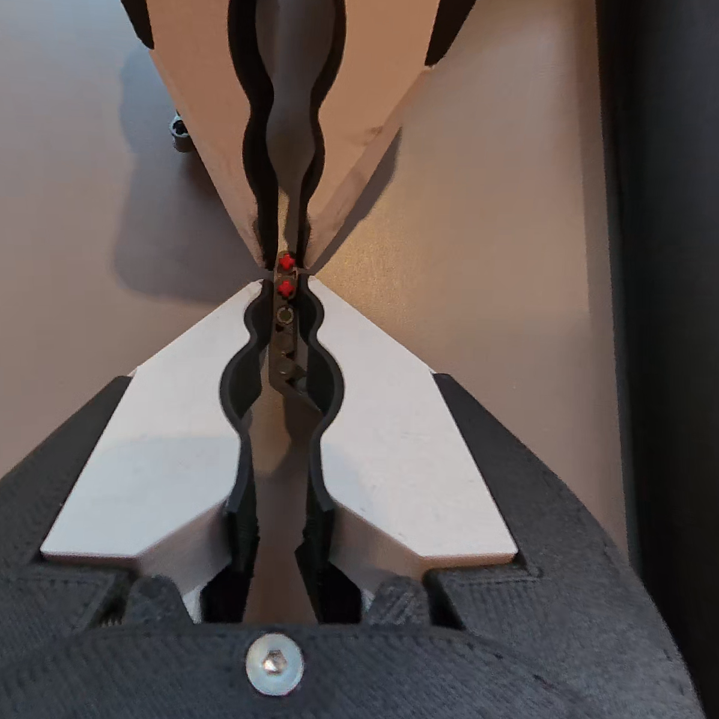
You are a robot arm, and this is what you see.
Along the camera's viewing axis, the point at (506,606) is 6.4 centimetres out.
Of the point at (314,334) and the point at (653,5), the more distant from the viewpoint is the point at (653,5).
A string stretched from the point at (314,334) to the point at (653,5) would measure 15.9 centimetres.
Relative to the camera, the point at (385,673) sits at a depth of 5.3 centimetres.
